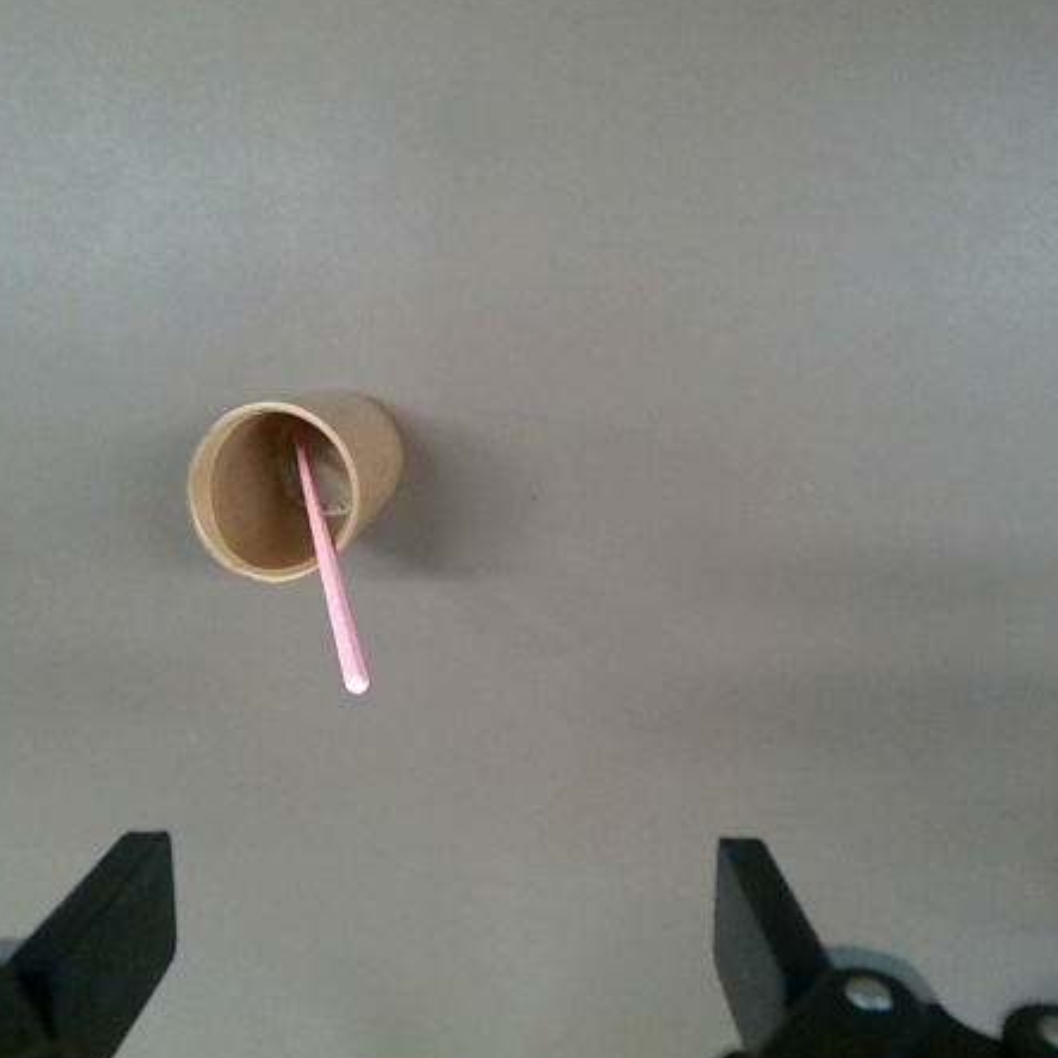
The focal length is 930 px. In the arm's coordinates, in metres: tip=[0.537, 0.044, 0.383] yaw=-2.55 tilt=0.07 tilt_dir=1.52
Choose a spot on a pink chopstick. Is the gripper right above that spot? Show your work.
Pink chopstick: pixel (353, 668)
Where the gripper would land: (518, 513)
Gap right in the image ≈ -0.061 m
Gap up in the image ≈ -0.034 m
Image right, in the arm's axes = (cos(yaw), sin(yaw)) = (cos(-2.55), sin(-2.55)) = (-0.830, -0.558)
Image up, in the arm's axes = (-sin(yaw), cos(yaw)) = (0.558, -0.830)
Move = gap right * image right + gap up * image up = -0.061 * (-0.830, -0.558) + (-0.034) * (0.558, -0.830) = (0.032, 0.062) m
New position = tip + move = (0.537, 0.044) + (0.032, 0.062) = (0.569, 0.106) m
Length of the move = sqrt(0.032^2 + 0.062^2) = 0.070 m
Lined up (within 0.02 m)? 0.070 >= 0.02, so no
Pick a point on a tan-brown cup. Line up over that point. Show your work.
Tan-brown cup: pixel (241, 482)
Where the gripper would land: (518, 513)
Gap right in the image ≈ -0.136 m
Gap up in the image ≈ 0.029 m
Image right, in the arm's axes = (cos(yaw), sin(yaw)) = (cos(-2.55), sin(-2.55)) = (-0.830, -0.558)
Image up, in the arm's axes = (-sin(yaw), cos(yaw)) = (0.558, -0.830)
Move = gap right * image right + gap up * image up = -0.136 * (-0.830, -0.558) + 0.029 * (0.558, -0.830) = (0.129, 0.052) m
New position = tip + move = (0.537, 0.044) + (0.129, 0.052) = (0.666, 0.096) m
Length of the move = sqrt(0.129^2 + 0.052^2) = 0.139 m
Lined up already (within 0.02 m)? 0.139 >= 0.02, so no
